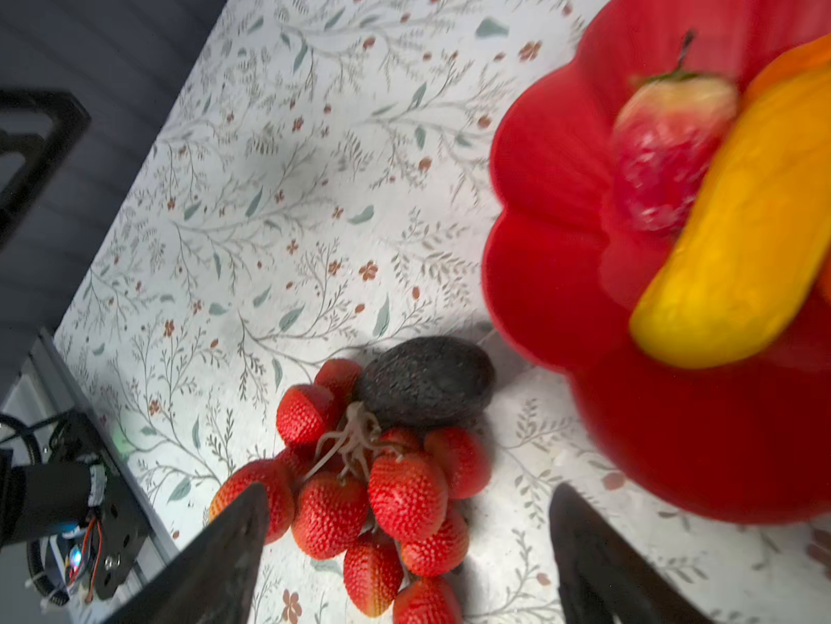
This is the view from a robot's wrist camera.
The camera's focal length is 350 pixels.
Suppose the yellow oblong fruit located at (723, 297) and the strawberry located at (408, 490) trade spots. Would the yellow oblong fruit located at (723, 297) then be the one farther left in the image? yes
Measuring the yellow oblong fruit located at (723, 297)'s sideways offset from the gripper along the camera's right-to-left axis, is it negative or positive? negative
